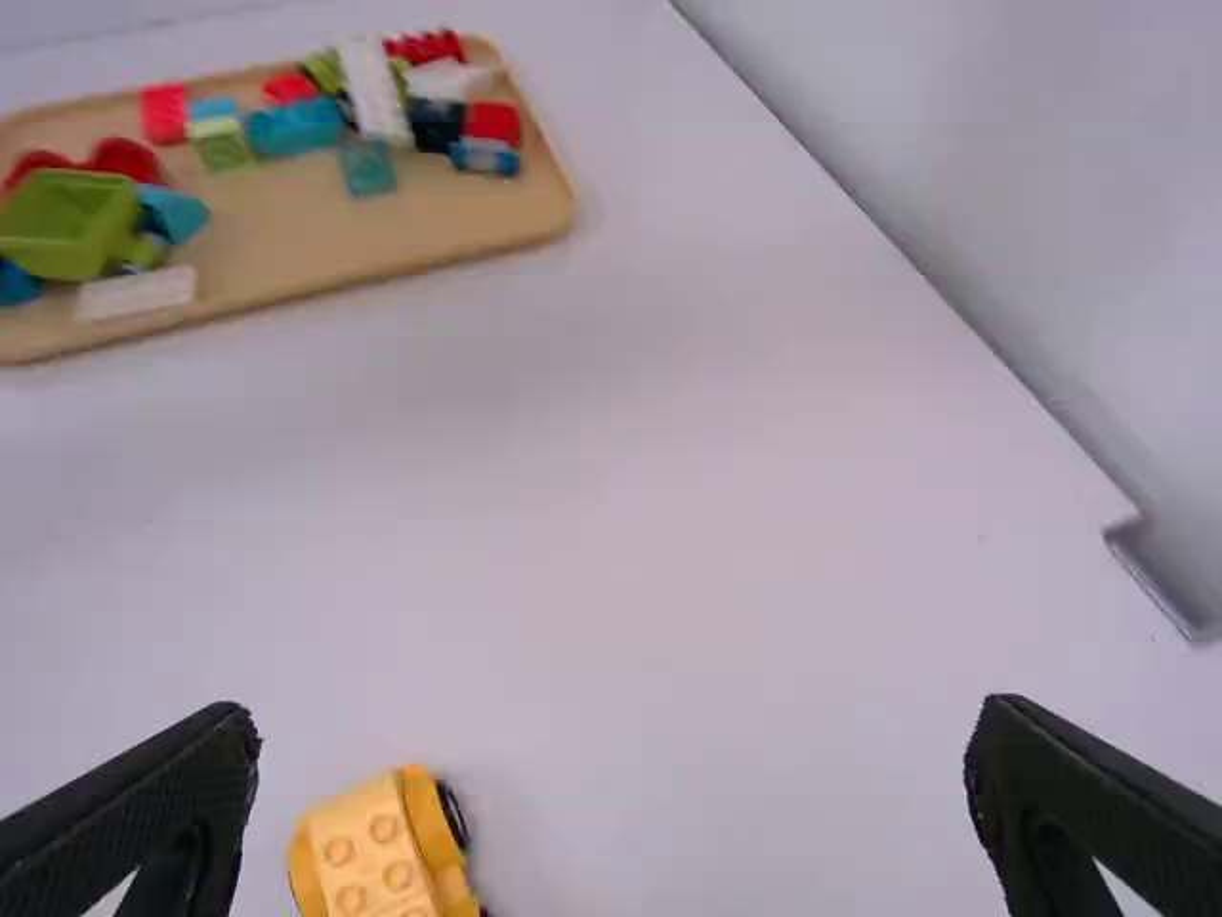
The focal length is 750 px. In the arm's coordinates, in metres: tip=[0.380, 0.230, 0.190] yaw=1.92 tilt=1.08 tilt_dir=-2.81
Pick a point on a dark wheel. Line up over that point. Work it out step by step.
Dark wheel: at (455, 820)
Spot straight below the gripper: (608, 914)
Offset right in the picture: about -0.058 m
Offset up in the picture: about 0.030 m
Picture right, in the arm's axes = (cos(yaw), sin(yaw)) = (cos(1.92), sin(1.92)) = (-0.342, 0.940)
Picture up, in the arm's axes = (-sin(yaw), cos(yaw)) = (-0.940, -0.342)
Move = offset right * picture right + offset up * picture up = -0.058 * (-0.342, 0.940) + 0.030 * (-0.940, -0.342) = (-0.008, -0.065) m
Goal = tip + move = (0.380, 0.230) + (-0.008, -0.065) = (0.372, 0.165) m
Length of the move = sqrt((-0.008)^2 + (-0.065)^2) = 0.065 m
Already lined up (within 0.02 m)? 0.065 >= 0.02, so no
